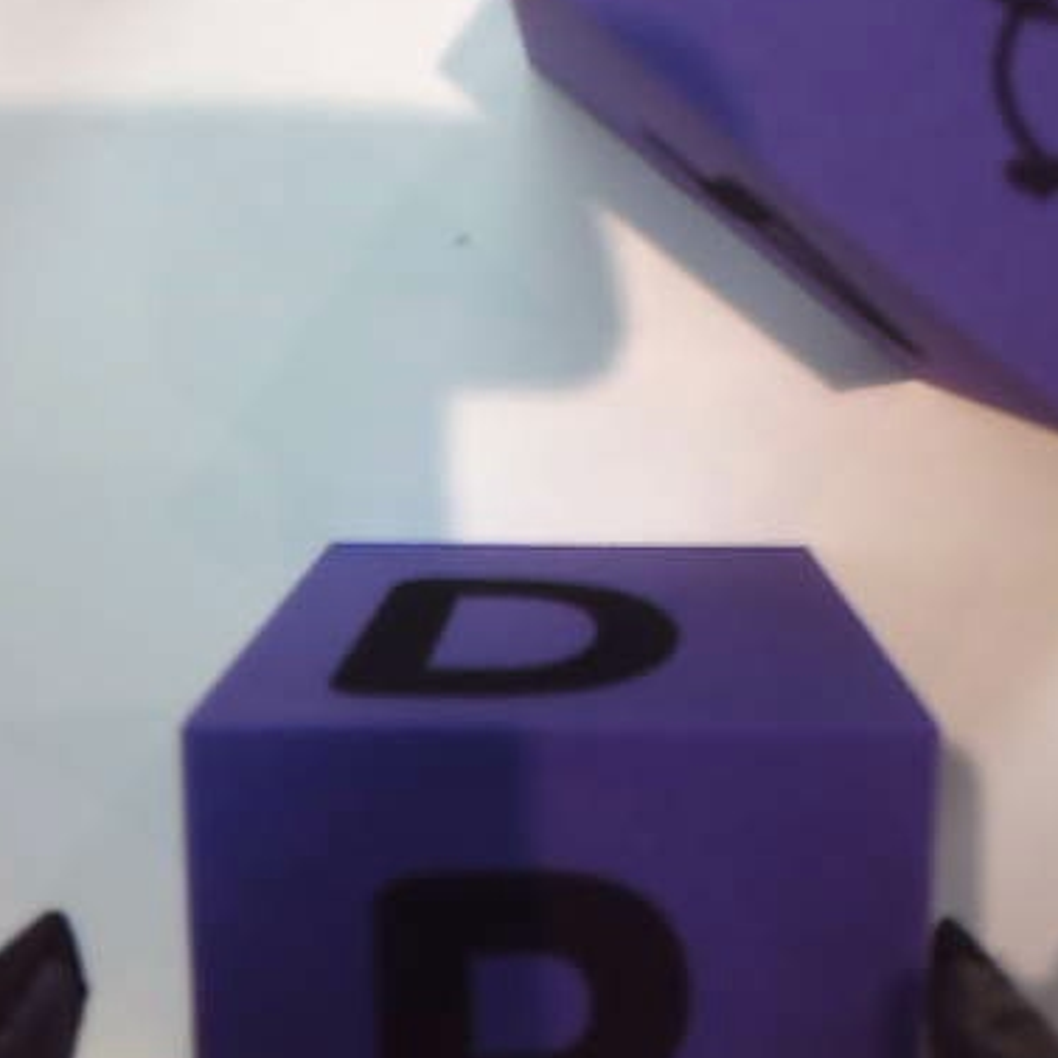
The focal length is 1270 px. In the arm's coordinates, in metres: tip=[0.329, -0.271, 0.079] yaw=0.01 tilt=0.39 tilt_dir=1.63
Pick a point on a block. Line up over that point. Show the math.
Block: pixel (557, 829)
Going straight down, the gripper lands at: (497, 966)
Gap right in the picture ≈ 0.004 m
Gap up in the picture ≈ 0.014 m
Picture right, in the arm's axes = (cos(yaw), sin(yaw)) = (cos(0.01), sin(0.01)) = (1.000, 0.010)
Picture up, in the arm's axes = (-sin(yaw), cos(yaw)) = (-0.010, 1.000)
Move = gap right × picture right + gap up × picture up = 0.004 × (1.000, 0.010) + 0.014 × (-0.010, 1.000) = (0.004, 0.014) m
Goal = tip + move = (0.329, -0.271) + (0.004, 0.014) = (0.333, -0.257) m
Distance to move = √(0.004² + 0.014²) = 0.015 m
Lined up to begin with (within 0.02 m)? 0.015 < 0.02, so yes
